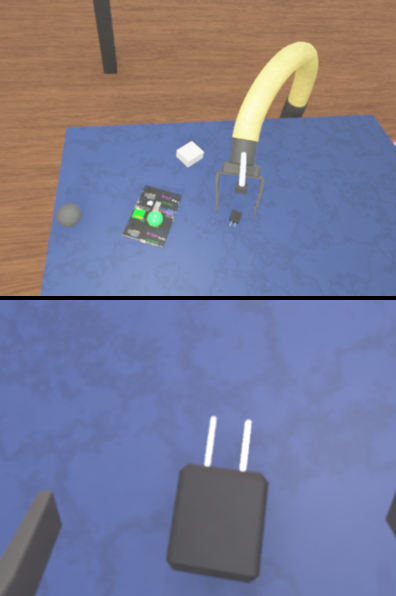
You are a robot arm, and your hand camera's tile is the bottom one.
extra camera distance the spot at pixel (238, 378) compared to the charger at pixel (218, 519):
2.4 centimeters
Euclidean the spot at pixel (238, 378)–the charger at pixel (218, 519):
5.8 centimeters
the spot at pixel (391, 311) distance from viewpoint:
14.7 centimeters
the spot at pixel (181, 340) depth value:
15.6 centimeters
